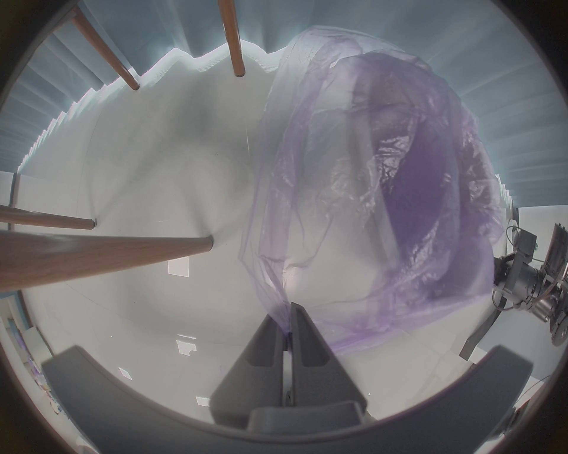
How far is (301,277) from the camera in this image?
0.874 feet

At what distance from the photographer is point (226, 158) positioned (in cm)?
29.1

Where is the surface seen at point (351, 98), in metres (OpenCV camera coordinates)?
(0.155, -0.300, 0.270)

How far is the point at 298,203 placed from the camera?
0.279 meters

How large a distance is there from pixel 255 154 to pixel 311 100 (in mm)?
165

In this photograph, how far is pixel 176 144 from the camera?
27.7 cm

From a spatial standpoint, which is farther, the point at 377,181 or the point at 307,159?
the point at 307,159

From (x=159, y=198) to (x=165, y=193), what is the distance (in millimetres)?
19

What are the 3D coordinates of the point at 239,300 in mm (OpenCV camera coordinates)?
(-94, 153, 295)

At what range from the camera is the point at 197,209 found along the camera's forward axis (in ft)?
0.939

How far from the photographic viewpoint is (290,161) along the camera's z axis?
265 millimetres

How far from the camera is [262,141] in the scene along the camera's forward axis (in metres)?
0.295

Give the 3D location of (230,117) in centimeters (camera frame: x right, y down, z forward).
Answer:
(-12.2, -25.2, 29.0)

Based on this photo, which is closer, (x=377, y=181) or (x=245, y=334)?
(x=377, y=181)

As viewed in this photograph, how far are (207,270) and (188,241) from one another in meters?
0.116

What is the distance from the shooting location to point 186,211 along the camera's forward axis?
284 mm

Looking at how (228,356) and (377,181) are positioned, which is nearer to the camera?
(377,181)

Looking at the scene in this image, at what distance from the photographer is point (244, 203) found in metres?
0.296

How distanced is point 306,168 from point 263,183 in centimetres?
9.1

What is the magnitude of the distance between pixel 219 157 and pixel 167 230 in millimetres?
191

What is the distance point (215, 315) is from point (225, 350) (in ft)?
0.343
